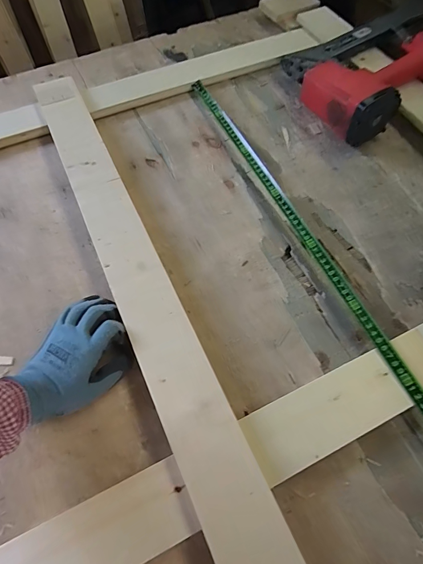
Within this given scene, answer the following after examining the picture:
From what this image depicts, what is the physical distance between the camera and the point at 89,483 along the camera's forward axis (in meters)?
0.34

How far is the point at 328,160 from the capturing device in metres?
0.55

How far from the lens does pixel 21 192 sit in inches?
20.09

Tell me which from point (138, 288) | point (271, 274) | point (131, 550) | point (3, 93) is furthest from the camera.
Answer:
point (3, 93)

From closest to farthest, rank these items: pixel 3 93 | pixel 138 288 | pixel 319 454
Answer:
pixel 319 454
pixel 138 288
pixel 3 93

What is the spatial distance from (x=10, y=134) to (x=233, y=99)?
1.312 feet

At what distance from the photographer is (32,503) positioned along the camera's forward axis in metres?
0.33

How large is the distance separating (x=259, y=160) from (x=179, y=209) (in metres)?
0.15

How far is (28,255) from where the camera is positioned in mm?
459

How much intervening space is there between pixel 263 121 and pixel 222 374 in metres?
0.45

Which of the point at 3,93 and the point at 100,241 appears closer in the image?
the point at 100,241

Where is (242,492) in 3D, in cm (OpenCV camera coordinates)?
(2.9, 20.0, 30.9)

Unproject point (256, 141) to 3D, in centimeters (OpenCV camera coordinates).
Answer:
(7.7, -24.2, 56.7)

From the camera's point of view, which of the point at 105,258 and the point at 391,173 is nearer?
the point at 105,258

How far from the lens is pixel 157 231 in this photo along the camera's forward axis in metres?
0.48

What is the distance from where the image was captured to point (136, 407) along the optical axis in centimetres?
37.3

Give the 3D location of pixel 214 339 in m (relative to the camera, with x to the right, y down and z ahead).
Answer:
(0.003, 0.073, 0.414)

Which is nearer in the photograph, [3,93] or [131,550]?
[131,550]

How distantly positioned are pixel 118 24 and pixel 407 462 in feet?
4.29

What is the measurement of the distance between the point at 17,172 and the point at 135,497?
504mm

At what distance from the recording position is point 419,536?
32.4cm

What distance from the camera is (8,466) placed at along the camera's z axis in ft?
1.12

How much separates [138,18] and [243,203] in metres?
1.30
